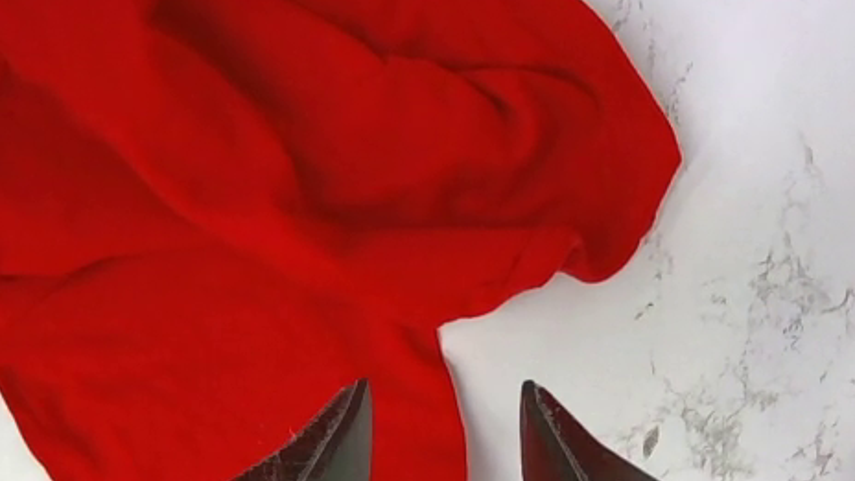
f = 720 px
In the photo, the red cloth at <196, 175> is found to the left of the gripper.
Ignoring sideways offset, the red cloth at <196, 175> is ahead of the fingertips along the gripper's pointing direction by 4in.
